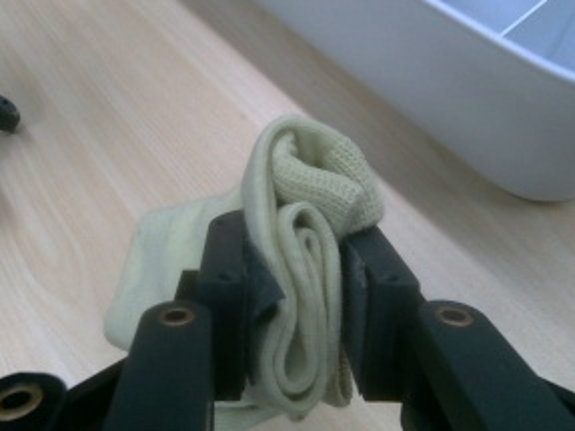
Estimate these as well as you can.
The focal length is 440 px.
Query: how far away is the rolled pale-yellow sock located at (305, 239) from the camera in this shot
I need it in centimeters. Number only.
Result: 9.0
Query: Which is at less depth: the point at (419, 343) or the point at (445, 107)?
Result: point at (419, 343)
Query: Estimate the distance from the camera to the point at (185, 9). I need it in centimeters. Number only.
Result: 27.9
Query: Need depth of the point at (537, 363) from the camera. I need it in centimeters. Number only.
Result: 17.3
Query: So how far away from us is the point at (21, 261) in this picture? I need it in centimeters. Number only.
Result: 22.3
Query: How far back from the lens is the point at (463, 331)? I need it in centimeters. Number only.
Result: 6.6
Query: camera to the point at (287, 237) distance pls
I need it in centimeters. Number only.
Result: 8.7
